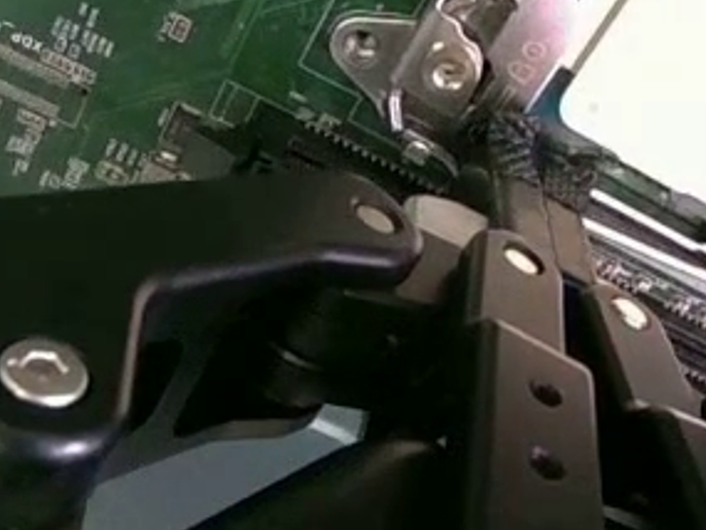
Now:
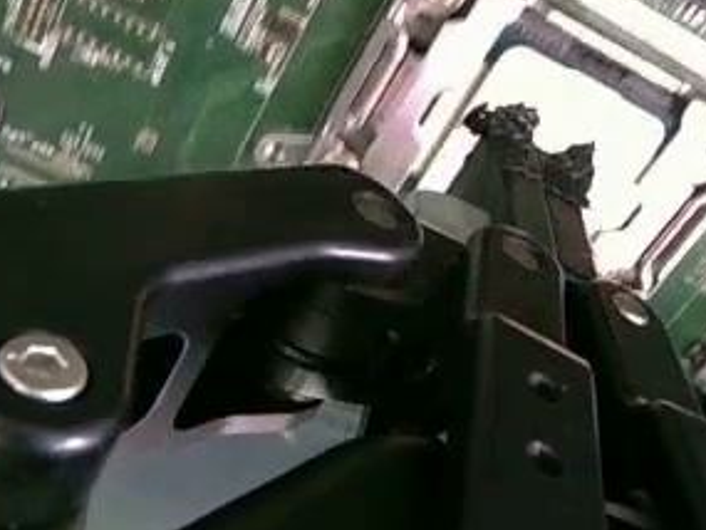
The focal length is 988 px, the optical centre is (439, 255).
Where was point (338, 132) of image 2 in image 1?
[457, 8]
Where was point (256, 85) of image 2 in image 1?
out of view
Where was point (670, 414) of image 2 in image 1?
on the gripper
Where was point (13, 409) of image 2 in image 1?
on the gripper
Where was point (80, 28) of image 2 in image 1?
out of view
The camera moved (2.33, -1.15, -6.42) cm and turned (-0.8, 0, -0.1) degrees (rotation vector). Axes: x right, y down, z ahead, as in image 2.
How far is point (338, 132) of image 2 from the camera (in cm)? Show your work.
In image 1: (457, 8)
Lens distortion: small
With the camera's turn undone = (457, 8) rotated by (0.8, 0, 0.1) degrees = (458, -7)
Shift in y = -7 - 132 = -139 px
Pixels from centre = -7 - 255 = -262 px
Depth = (focal length * move down - pixels from centre * move ahead) / shift = (988 * (-1.15) - (-262) * (-6.42)) / (-139) = (-1136.2 - 1682.04) / (-139) = -2818.24 / (-139) = 20.3 cm
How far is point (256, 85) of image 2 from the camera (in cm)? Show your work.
In image 1: out of view, so can't triangulate
Estimated depth ≈ 20.3 cm
